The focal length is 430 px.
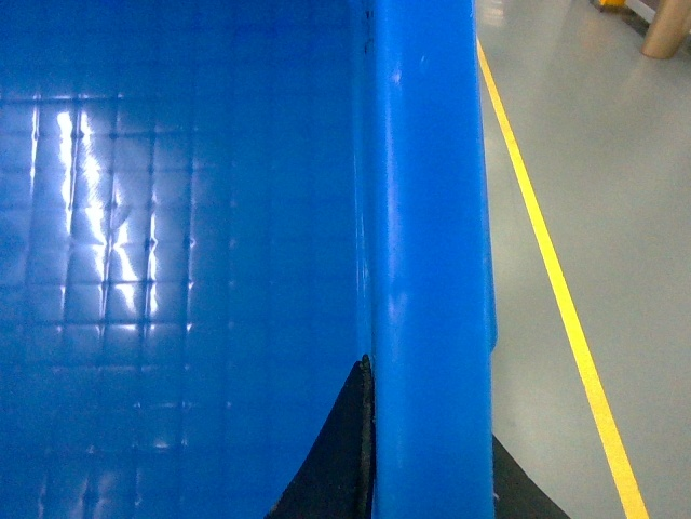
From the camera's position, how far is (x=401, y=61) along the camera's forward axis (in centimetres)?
7.0

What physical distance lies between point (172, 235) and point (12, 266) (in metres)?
0.089

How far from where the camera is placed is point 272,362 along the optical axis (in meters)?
0.214

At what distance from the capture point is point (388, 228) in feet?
0.220

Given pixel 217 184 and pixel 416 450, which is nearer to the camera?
pixel 416 450

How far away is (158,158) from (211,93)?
0.146ft

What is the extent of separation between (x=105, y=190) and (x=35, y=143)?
0.055 meters

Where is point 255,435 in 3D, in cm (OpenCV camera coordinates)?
(-4.7, 8.0, 20.6)

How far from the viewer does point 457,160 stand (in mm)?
68

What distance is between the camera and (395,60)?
0.070m

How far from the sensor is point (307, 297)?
0.221 m

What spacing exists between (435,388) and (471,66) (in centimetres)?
5.1

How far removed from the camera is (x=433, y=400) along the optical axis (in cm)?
6.4

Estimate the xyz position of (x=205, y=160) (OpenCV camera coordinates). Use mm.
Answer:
(-79, -57, 229)

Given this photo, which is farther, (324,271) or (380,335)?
(324,271)

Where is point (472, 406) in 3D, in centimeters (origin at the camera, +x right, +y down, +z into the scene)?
(1.7, 2.0, 6.3)

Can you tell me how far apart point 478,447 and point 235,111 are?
0.217 metres

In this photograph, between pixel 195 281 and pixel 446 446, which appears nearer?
pixel 446 446

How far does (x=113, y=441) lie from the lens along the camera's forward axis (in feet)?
0.677

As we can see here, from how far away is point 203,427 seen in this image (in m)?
0.207

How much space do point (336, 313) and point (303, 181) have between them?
0.235 feet
